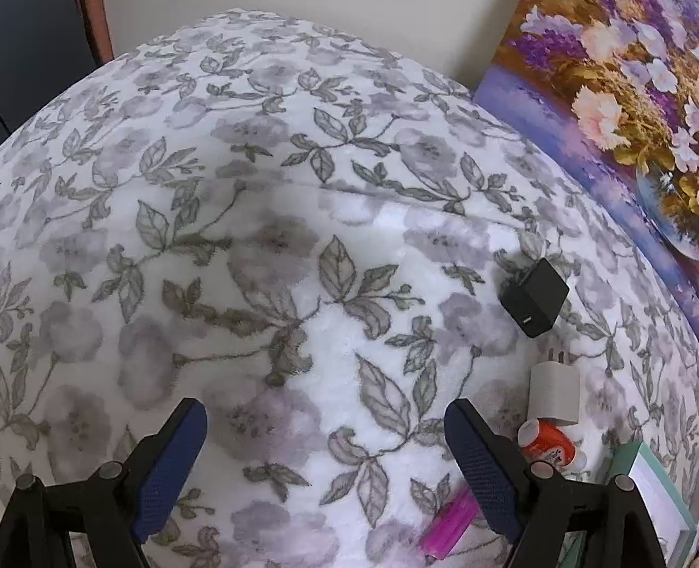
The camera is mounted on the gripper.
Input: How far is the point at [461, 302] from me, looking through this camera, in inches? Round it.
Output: 9in
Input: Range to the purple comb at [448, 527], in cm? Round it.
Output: 16cm
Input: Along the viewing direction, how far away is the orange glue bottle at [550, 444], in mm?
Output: 175mm
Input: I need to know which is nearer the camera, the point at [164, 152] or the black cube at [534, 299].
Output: the black cube at [534, 299]
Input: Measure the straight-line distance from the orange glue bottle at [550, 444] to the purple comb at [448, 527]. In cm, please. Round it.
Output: 9cm
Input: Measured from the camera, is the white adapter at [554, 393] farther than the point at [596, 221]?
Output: no
